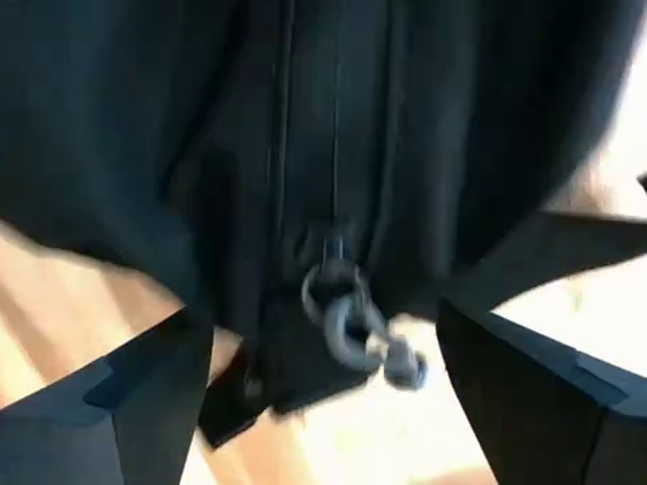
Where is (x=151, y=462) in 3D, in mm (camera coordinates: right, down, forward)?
(-28, 35, 67)

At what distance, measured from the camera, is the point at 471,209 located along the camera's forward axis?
6.64 inches

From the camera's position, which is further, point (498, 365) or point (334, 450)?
point (334, 450)

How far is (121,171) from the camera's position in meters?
0.14

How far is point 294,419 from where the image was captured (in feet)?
0.65

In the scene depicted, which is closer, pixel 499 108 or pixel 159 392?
pixel 159 392

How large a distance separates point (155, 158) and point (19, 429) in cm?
12.4

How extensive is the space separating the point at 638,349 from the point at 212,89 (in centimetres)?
22.2

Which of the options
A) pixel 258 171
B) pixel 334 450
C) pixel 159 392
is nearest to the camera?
pixel 159 392

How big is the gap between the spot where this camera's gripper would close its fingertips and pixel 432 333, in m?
0.10

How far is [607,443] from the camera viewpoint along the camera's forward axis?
0.06 m

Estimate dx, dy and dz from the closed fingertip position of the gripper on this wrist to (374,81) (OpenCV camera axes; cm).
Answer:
(1.5, -7.4, 4.1)

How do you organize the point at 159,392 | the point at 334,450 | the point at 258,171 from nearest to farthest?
the point at 159,392 < the point at 258,171 < the point at 334,450

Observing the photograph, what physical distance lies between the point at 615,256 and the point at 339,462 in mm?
151

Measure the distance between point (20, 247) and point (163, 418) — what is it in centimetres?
12.6

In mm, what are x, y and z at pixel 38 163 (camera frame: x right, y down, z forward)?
(-92, -26, 133)

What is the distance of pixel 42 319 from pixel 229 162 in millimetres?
101

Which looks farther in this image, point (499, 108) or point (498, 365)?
point (499, 108)

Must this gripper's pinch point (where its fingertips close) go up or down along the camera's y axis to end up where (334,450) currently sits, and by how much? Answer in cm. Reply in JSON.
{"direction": "down", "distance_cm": 7.9}

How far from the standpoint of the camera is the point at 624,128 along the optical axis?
0.18 m

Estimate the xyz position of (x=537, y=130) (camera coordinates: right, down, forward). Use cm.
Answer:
(7.7, -4.1, 16.5)

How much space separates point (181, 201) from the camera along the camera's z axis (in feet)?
0.49

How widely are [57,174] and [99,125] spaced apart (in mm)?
21

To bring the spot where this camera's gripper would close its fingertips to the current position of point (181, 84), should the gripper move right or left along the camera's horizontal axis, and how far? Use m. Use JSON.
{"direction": "left", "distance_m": 0.051}

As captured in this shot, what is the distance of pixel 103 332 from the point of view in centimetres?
17.1

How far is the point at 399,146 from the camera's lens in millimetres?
157

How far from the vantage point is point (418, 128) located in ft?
0.52
